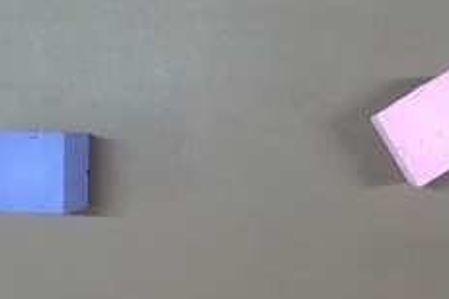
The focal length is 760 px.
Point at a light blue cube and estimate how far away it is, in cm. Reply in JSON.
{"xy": [38, 169], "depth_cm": 56.2}
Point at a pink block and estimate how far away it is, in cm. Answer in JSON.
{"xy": [432, 129], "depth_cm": 53.0}
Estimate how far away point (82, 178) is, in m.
0.60
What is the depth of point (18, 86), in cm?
60.1
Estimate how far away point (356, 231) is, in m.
0.60
